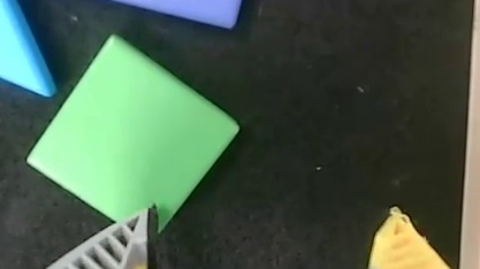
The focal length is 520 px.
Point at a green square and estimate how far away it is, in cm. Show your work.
Pixel: (134, 140)
Endpoints: (69, 97), (196, 185)
Apparent span = √((196 − 69)² + (185 − 97)²) = 155 px
Actual span ≈ 3.5 cm
Depth = focal length × actual span ÷ apparent span = 520 × 3.5 ÷ 155 = 11.7 cm
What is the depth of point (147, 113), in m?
0.116
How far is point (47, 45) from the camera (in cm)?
11.9
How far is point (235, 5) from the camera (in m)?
0.109
